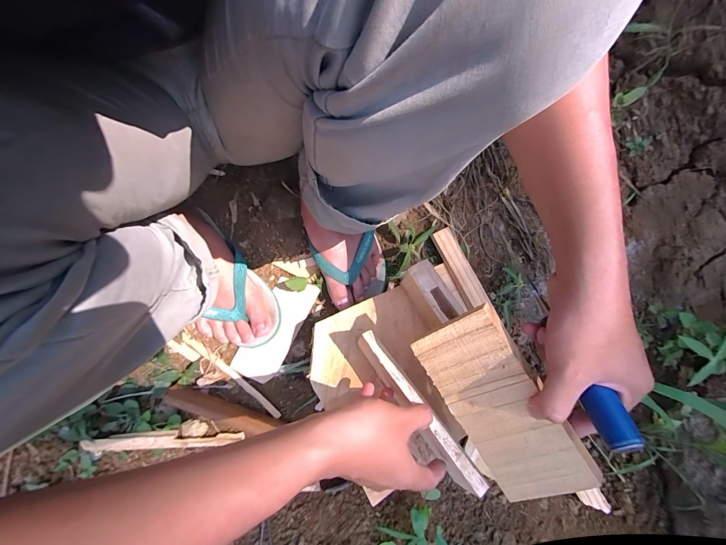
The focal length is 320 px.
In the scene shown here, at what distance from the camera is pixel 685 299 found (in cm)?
56.3

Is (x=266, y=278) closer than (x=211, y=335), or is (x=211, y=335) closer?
(x=211, y=335)

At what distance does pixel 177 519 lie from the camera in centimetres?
15.7

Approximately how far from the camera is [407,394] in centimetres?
33.5

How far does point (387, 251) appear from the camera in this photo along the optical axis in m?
0.536

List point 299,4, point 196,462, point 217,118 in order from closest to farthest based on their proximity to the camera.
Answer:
1. point 299,4
2. point 196,462
3. point 217,118

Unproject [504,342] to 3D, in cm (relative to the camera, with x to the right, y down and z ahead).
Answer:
(11.7, 5.8, 26.5)

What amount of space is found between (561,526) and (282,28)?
0.666m

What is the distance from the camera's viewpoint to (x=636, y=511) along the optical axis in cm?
47.4

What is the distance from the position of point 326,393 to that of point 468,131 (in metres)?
0.331

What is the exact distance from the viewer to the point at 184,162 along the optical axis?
318 mm

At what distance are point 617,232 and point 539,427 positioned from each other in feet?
0.540

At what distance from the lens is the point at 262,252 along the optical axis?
0.528 metres

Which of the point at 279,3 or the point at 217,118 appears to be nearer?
the point at 279,3

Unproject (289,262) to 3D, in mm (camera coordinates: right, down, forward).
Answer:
(-121, -17, 525)

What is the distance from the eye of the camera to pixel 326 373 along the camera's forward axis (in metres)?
0.401

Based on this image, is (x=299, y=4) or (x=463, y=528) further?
(x=463, y=528)

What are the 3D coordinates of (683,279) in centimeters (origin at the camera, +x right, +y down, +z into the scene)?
(54.5, 1.2, 54.5)

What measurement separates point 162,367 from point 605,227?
543mm

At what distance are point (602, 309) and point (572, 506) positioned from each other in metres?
0.441

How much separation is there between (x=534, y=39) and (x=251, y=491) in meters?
0.254

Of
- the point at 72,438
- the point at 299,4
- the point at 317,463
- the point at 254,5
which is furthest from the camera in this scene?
the point at 72,438

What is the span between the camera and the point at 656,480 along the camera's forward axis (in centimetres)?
49.0
